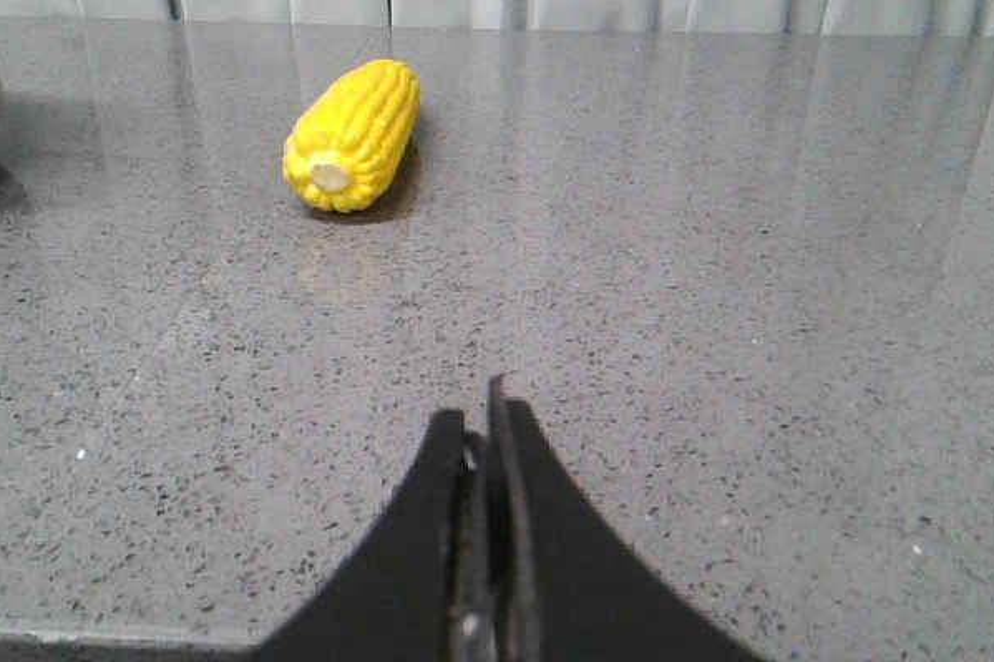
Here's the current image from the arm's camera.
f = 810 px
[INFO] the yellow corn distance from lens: 35.7 centimeters.
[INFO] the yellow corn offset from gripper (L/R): Left by 5.8 centimeters.
